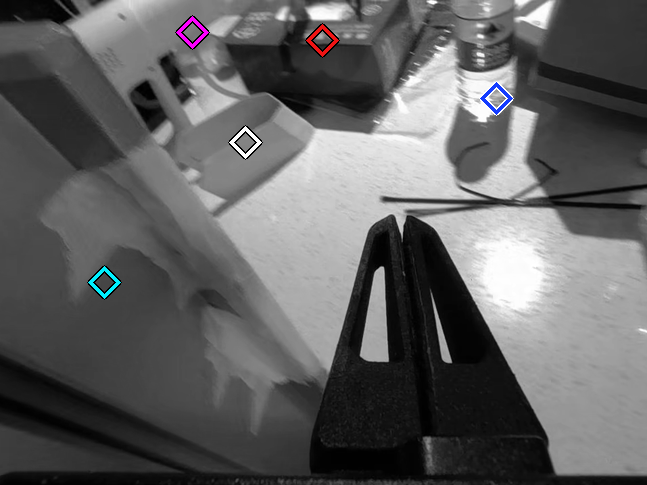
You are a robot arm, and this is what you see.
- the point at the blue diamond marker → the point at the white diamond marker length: 29.0 cm
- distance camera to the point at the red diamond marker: 53.7 cm
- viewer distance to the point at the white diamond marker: 50.9 cm
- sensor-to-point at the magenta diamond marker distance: 53.6 cm
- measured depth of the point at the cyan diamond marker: 11.8 cm
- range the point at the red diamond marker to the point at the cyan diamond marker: 49.5 cm
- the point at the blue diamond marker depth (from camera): 47.6 cm
